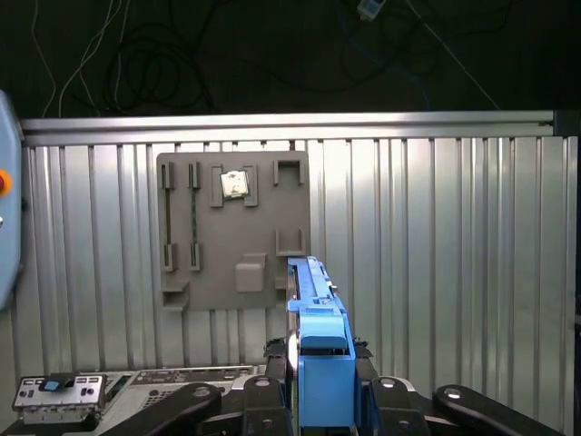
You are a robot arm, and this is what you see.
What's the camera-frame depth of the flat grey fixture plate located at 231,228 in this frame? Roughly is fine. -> 0.49 m
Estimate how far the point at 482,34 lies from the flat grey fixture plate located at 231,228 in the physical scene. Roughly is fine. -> 1.36 m
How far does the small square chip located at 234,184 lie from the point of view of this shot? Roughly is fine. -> 0.48 m
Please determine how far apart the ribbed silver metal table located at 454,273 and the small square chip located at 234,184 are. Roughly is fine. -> 0.34 m
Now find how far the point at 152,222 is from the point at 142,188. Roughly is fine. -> 0.05 m
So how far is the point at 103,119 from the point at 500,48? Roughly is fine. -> 1.45 m
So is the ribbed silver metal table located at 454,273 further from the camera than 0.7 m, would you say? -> no
